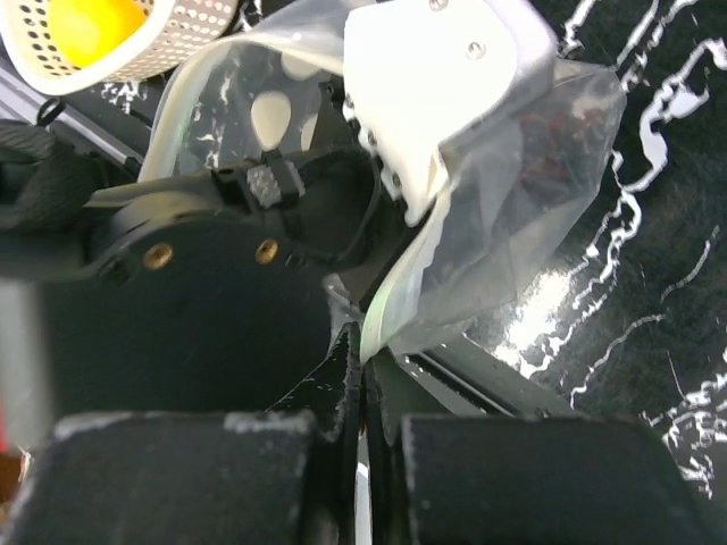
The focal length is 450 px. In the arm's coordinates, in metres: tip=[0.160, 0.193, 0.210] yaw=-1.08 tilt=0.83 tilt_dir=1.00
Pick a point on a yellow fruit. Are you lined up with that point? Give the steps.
Yellow fruit: pixel (86, 28)
Going straight down, the gripper lands at: (496, 261)
Error right in the picture ≈ -0.327 m
Error up in the picture ≈ 0.188 m
Picture right, in the arm's axes = (cos(yaw), sin(yaw)) = (cos(-1.08), sin(-1.08)) = (0.471, -0.882)
Picture up, in the arm's axes = (-sin(yaw), cos(yaw)) = (0.882, 0.471)
Move = error right × picture right + error up × picture up = -0.327 × (0.471, -0.882) + 0.188 × (0.882, 0.471) = (0.012, 0.377) m
Target = tip + move = (0.160, 0.193) + (0.012, 0.377) = (0.172, 0.570) m
Length of the move = √(0.012² + 0.377²) = 0.377 m
Lined up (within 0.02 m)? 0.377 ≥ 0.02, so no
